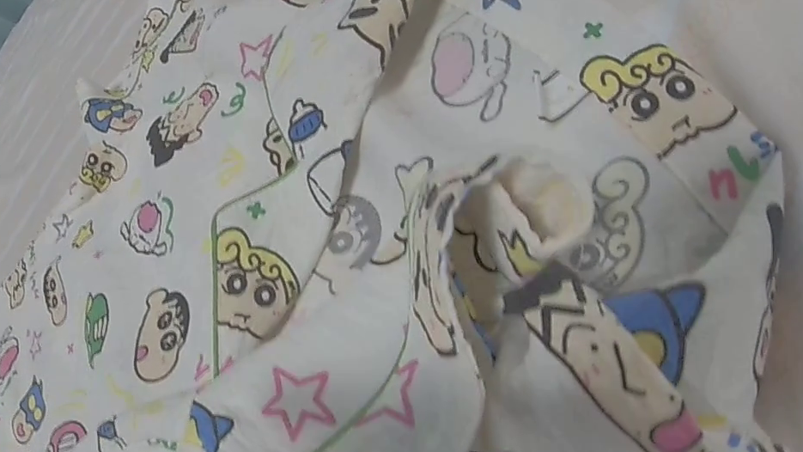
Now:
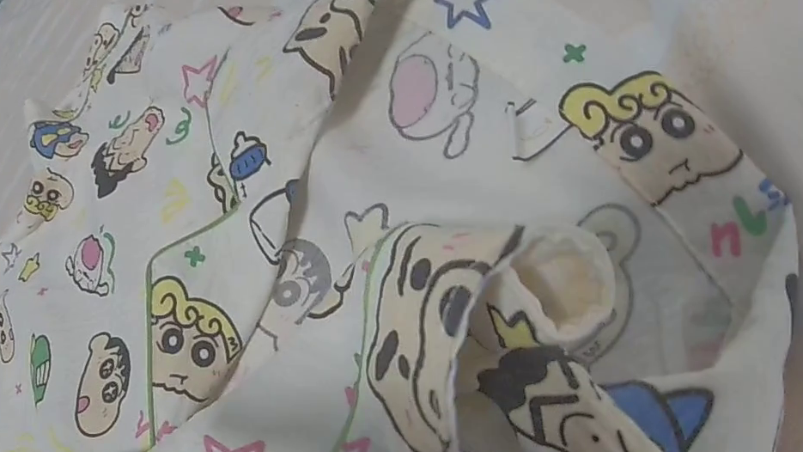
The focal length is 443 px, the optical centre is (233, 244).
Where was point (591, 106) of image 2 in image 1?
[607, 74]
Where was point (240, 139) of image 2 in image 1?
[299, 106]
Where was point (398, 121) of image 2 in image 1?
[440, 90]
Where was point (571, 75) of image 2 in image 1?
[590, 48]
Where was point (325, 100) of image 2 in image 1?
[377, 71]
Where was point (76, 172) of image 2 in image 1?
[131, 144]
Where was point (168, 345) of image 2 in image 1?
[233, 288]
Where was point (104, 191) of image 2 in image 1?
[160, 160]
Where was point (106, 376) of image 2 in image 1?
[165, 327]
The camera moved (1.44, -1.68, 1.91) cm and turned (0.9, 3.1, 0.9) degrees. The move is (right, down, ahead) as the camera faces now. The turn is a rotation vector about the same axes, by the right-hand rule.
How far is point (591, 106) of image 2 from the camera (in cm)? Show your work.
Same point in image 1: (607, 74)
Lens distortion: too large to triangulate
Estimated depth ≈ 10.1 cm
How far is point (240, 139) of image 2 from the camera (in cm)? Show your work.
Same point in image 1: (299, 106)
Lens distortion: small
With the camera's turn undone = (299, 106) rotated by (-0.9, -3.1, -0.9) degrees = (272, 114)
Disparity in x = 272 − 240 = 32 px
Pixels from centre = 272 − 233 = 39 px
Depth = (focal length × move right − pixels from centre × move ahead) / disparity = (443 × 1.44 − 39 × 1.91) / 32 = (637.92 − 74.49) / 32 = 563.43 / 32 = 17.6 cm
